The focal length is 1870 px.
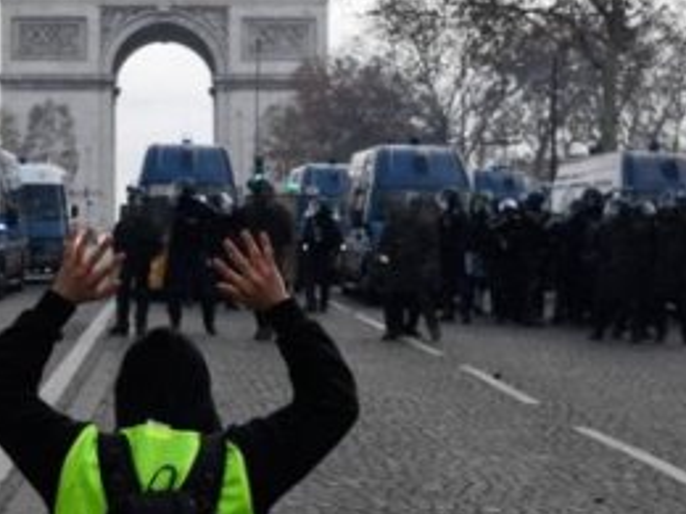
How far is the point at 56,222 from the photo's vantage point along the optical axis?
40080 millimetres

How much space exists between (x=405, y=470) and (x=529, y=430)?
2209 mm

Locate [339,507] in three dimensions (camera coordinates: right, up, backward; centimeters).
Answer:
(-2, -120, -898)

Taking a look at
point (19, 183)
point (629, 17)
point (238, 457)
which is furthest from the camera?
point (629, 17)

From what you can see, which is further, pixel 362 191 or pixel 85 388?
pixel 362 191

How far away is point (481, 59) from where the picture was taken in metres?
49.6

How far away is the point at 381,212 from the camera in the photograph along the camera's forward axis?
29.3m

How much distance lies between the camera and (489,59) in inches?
1935

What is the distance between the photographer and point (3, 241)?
30998 mm

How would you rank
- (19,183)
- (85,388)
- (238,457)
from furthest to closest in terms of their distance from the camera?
(19,183)
(85,388)
(238,457)

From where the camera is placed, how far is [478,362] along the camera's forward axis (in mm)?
18148

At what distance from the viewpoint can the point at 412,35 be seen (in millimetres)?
47532

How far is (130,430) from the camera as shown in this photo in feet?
10.3

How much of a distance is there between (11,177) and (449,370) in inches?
754

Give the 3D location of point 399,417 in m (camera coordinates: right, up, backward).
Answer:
(0.39, -1.11, -13.01)

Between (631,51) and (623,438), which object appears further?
(631,51)

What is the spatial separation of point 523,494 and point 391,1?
37.3 metres

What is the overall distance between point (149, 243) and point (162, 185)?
1177 centimetres

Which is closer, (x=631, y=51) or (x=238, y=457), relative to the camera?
(x=238, y=457)

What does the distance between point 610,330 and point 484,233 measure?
81.5 inches

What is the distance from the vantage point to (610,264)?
71.9ft

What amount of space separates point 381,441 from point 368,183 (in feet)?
61.1

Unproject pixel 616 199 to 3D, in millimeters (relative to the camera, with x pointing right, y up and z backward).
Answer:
(3393, 721, -23783)
